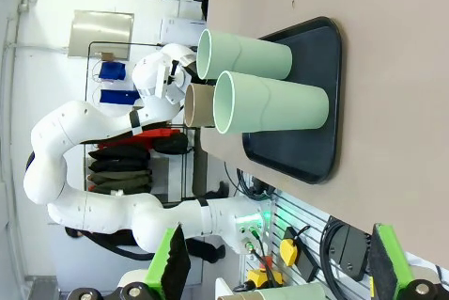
Measured point to point, the tray at pixel x=302, y=154 and the cardboard tube at pixel x=198, y=116 are 21.4 centimetres apart.
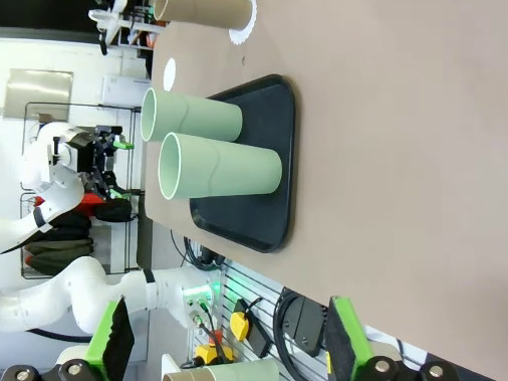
Measured point to point, the green cup at pixel x=199, y=167 and the tray at pixel x=254, y=221 are 17.1 centimetres apart.
